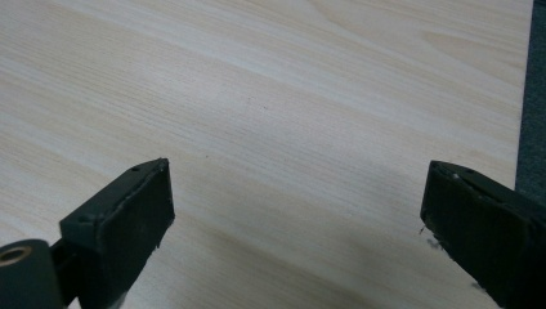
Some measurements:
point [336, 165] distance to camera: 13.1 centimeters
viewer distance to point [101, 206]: 6.3 centimeters
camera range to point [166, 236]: 11.8 centimeters
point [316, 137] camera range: 13.7 centimeters
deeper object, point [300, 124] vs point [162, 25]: point [162, 25]
